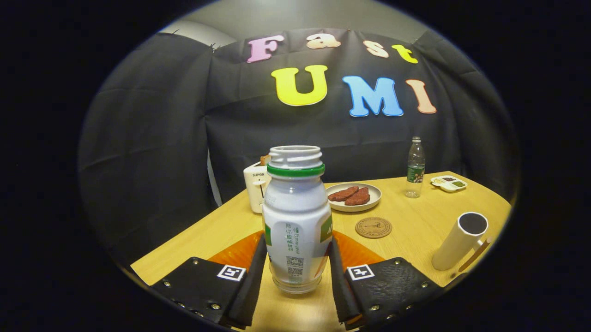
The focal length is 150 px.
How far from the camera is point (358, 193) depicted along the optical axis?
1.570ft

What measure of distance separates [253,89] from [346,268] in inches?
36.23

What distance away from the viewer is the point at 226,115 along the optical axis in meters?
0.74

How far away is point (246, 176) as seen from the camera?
406 millimetres

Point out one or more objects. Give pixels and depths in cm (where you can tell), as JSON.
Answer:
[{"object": "clear water bottle", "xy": [416, 168]}, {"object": "orange mat", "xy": [238, 253], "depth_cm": 9.1}, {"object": "white juice bottle", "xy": [297, 216], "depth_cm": 9.0}, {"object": "white toaster", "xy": [256, 186], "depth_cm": 40.4}, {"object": "wooden table", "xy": [416, 221], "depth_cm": 27.8}, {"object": "small divided dish", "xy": [449, 183]}]

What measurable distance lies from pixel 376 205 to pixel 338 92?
664 millimetres

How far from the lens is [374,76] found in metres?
0.64

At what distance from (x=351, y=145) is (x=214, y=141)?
0.76 m

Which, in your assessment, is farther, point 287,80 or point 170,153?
point 287,80

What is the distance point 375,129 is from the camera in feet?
2.32

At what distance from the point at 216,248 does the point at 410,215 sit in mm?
500

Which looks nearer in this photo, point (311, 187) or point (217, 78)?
point (311, 187)

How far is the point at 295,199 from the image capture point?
0.09 m

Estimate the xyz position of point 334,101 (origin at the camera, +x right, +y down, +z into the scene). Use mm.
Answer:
(179, -424, 699)

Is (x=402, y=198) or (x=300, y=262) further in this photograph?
(x=402, y=198)

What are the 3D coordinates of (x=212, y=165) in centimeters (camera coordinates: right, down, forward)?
(-53.4, -4.8, 81.5)

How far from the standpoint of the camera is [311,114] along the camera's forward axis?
721 millimetres

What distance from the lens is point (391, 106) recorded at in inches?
26.39
